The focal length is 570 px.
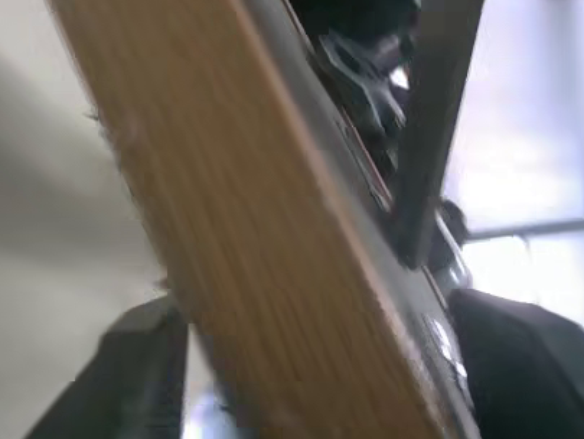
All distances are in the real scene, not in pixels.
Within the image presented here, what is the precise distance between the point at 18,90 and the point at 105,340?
0.139m

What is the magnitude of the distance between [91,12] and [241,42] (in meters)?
0.027

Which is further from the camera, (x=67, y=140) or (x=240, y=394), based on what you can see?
(x=67, y=140)

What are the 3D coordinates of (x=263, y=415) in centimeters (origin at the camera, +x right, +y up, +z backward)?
(-0.4, -2.6, -7.5)

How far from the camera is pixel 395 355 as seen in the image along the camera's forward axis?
7.2cm

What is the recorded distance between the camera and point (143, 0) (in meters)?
0.087

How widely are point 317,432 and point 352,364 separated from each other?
1.0 centimetres

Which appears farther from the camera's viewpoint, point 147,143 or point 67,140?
point 67,140

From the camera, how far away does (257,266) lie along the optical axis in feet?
0.257

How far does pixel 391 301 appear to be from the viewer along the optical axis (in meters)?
0.076

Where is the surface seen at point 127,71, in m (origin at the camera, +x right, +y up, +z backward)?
(-0.025, 0.022, -0.087)

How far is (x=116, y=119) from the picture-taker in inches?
3.39

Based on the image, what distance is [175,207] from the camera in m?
0.082

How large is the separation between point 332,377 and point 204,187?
0.104 feet

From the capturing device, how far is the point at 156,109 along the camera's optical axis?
8.5 cm

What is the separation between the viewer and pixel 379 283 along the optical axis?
0.076m

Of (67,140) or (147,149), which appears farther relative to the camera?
(67,140)

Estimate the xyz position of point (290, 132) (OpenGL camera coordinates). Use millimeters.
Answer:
(0, 12, -79)

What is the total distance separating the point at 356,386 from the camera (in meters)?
0.073

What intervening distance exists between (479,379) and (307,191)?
0.128 feet
